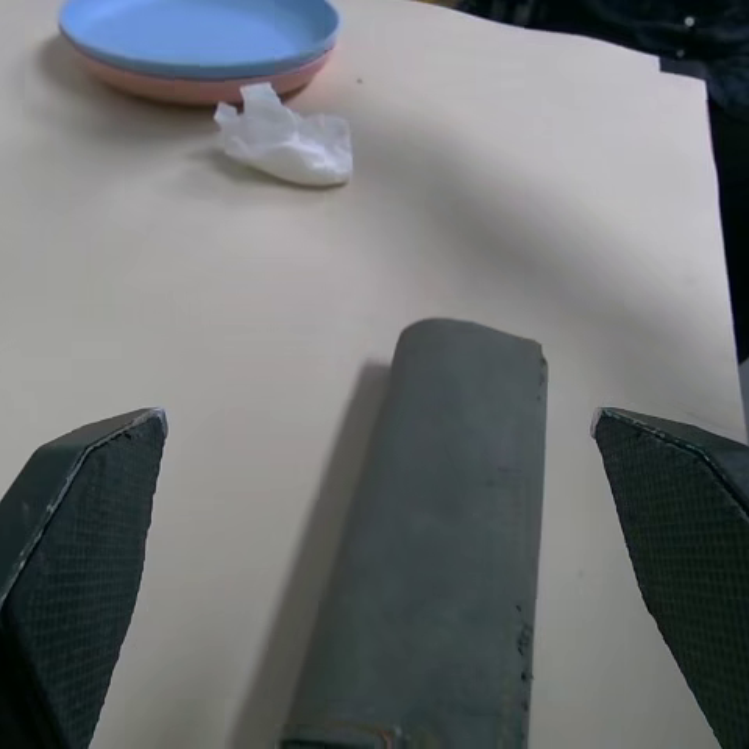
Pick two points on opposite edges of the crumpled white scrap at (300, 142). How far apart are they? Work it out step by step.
Physical size ≈ 8.1 cm
Edge pixels: (217, 107), (352, 165)
Size in the image = √((352 − 217)² + (165 − 107)²) = 147 px
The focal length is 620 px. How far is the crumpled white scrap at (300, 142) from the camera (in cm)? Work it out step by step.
Depth = focal length × physical size / size in the image = 620 × 8.1 / 147 = 34.2 cm
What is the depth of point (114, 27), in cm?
44.4
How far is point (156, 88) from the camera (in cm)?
37.6
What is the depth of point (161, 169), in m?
0.35
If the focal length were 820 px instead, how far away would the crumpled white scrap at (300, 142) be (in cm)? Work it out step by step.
Depth = focal length × physical size / size in the image = 820 × 8.1 / 147 = 45.2 cm
